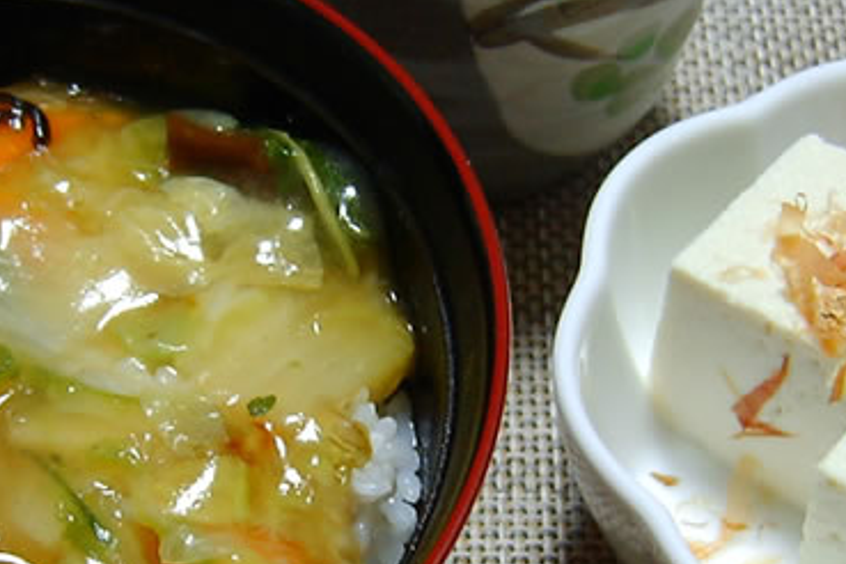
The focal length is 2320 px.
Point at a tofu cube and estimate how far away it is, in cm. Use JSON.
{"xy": [755, 326], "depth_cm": 29.7}
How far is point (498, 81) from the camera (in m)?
0.319
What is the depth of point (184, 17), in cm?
29.7
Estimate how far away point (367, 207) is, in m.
0.290
